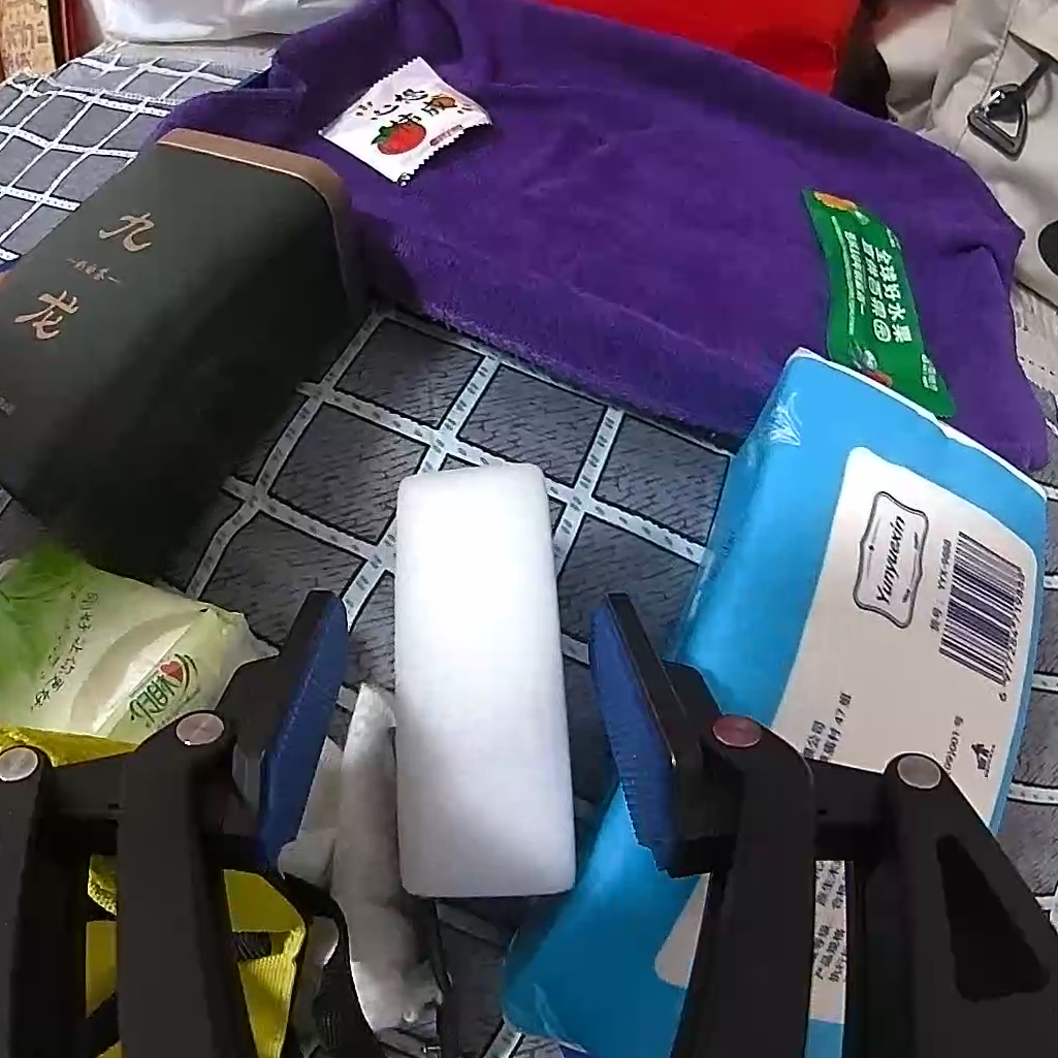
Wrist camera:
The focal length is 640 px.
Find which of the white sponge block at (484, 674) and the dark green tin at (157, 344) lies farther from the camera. dark green tin
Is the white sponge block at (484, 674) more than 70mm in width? No.
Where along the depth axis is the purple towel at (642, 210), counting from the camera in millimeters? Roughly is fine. 238
